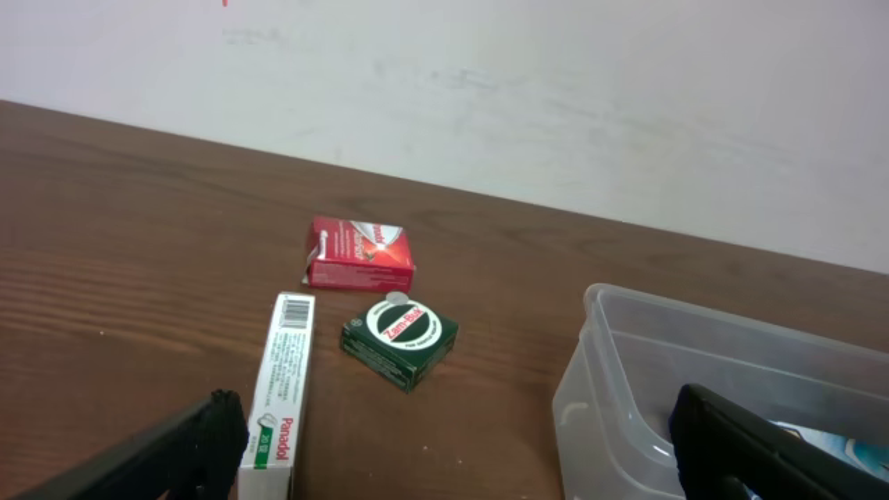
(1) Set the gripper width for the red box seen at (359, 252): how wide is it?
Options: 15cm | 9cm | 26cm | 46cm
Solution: 9cm
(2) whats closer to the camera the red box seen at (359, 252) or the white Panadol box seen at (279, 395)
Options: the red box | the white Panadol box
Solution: the white Panadol box
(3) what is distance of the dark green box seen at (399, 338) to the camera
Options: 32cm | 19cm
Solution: 32cm
